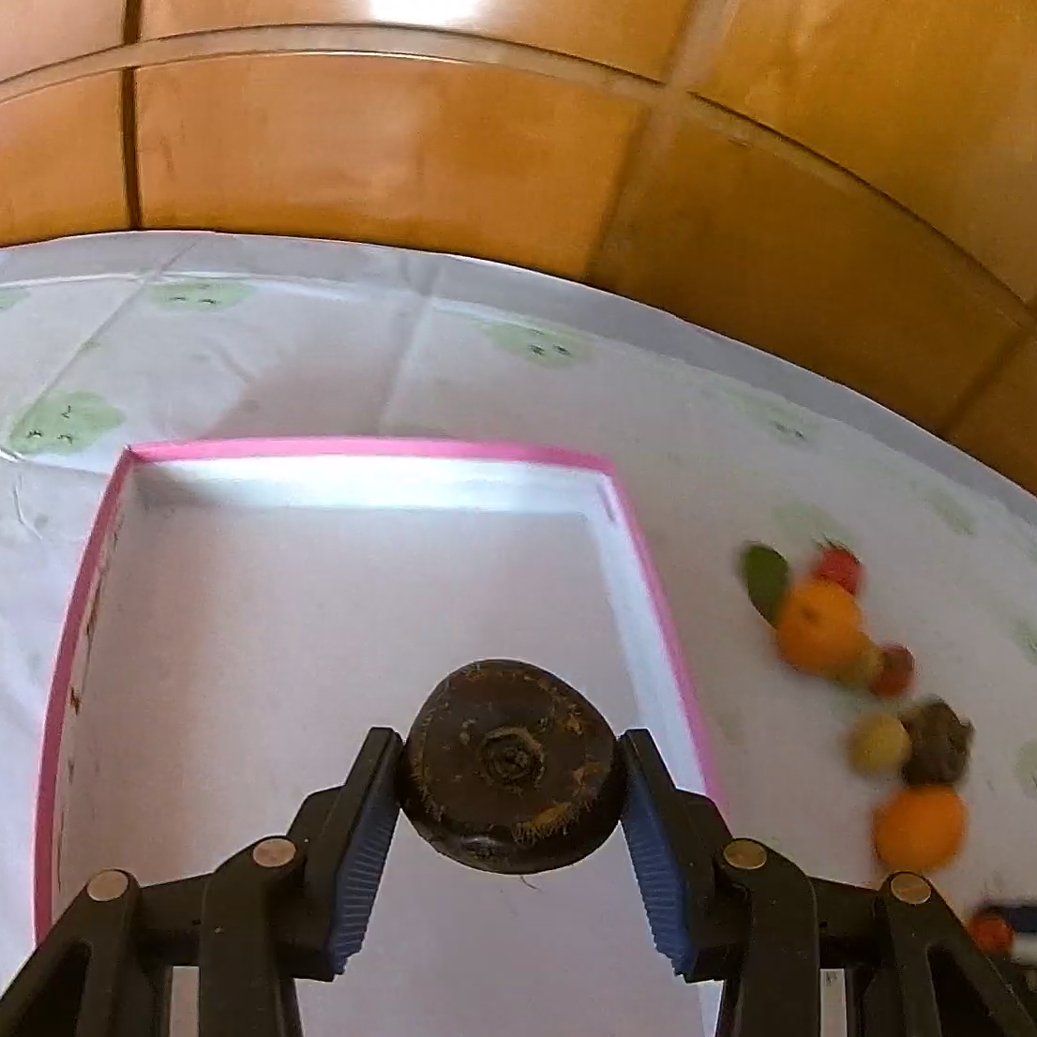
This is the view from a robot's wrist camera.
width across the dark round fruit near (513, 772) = 0.04 m
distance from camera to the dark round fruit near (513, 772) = 0.10 m
